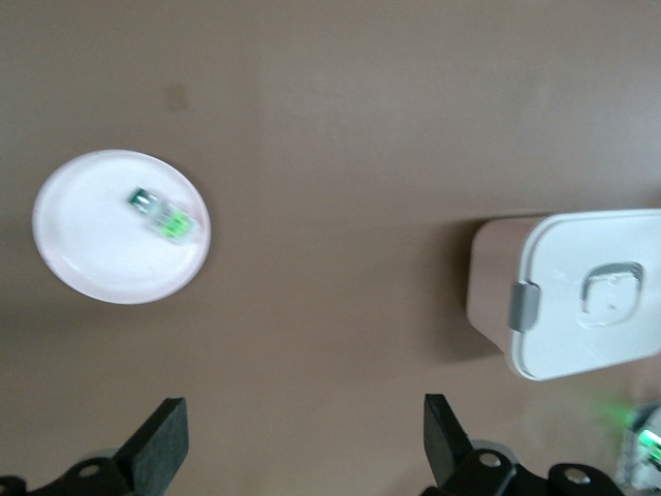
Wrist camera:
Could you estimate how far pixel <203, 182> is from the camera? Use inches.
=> Its depth is about 19.8 in.
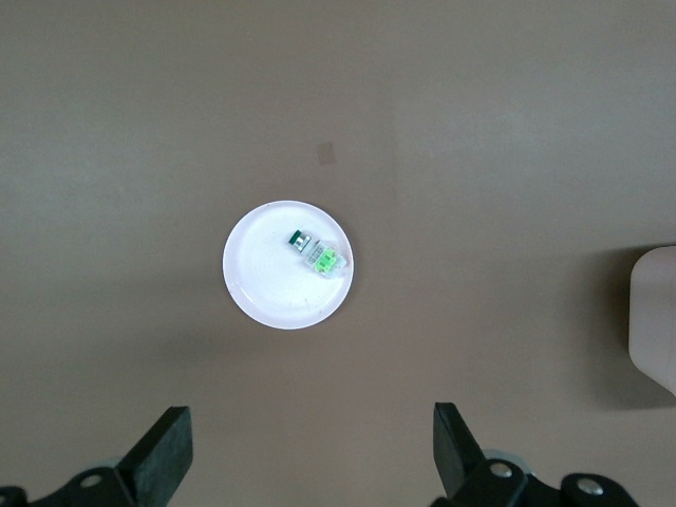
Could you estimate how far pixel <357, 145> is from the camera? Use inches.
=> Its depth is about 22.5 in.
